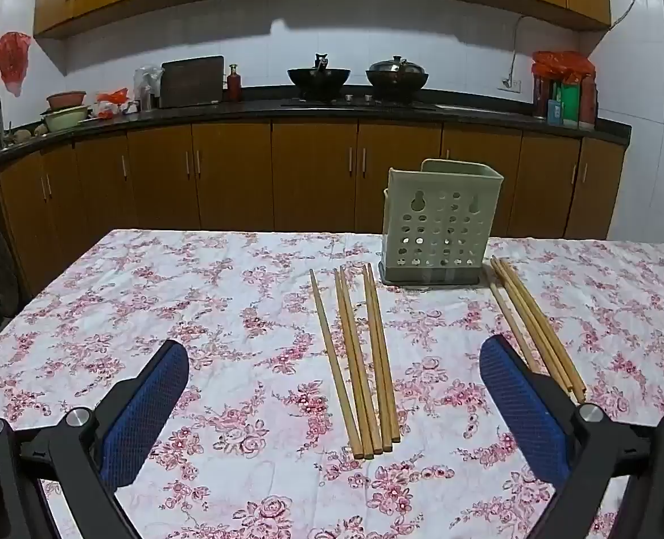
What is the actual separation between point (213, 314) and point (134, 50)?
2.283 meters

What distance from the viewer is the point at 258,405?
263 mm

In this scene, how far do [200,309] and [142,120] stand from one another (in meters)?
1.506

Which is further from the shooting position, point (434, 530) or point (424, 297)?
point (424, 297)

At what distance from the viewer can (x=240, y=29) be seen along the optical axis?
1667mm

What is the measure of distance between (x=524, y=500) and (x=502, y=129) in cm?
161.1

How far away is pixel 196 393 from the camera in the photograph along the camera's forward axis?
0.267 meters

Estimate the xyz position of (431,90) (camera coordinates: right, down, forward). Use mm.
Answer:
(593, -1053, 1826)

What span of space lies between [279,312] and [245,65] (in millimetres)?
1921

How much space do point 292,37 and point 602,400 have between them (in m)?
2.119

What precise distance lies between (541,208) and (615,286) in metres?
1.382

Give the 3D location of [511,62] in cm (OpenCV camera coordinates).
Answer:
(113.2, -126.8, 170.3)

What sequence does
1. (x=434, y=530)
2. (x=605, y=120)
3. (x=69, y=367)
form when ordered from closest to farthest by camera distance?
(x=434, y=530)
(x=69, y=367)
(x=605, y=120)

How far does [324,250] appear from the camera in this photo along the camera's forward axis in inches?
20.01

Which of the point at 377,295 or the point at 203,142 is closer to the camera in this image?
the point at 377,295

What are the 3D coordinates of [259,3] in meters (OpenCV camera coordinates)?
(-0.433, -1.546, 1.589)

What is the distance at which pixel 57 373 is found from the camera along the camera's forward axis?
255 mm

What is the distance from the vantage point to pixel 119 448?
66 mm

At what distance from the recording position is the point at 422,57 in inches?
68.30

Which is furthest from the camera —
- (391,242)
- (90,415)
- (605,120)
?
(605,120)

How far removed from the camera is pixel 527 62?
169.1 centimetres

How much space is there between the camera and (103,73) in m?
1.741

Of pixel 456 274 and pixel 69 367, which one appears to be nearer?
pixel 69 367
